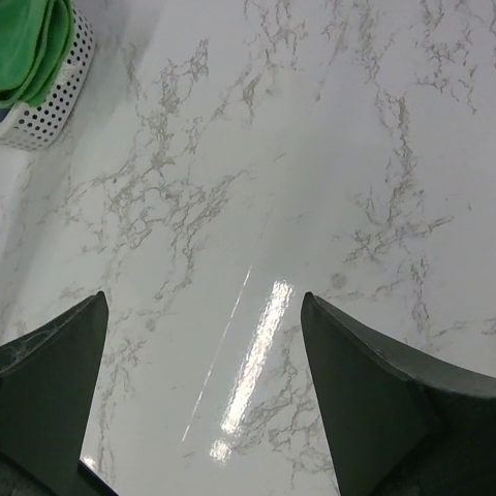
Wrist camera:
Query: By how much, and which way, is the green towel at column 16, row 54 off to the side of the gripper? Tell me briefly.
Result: Close to 20 centimeters to the left.
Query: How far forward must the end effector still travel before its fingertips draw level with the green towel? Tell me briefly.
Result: Still 35 centimeters.
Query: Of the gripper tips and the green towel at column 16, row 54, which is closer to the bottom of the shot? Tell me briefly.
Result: The gripper tips are closer to the bottom edge than the green towel at column 16, row 54.
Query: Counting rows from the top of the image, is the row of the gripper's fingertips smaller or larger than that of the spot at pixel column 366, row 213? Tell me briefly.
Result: The row number is larger for the gripper's fingertips.
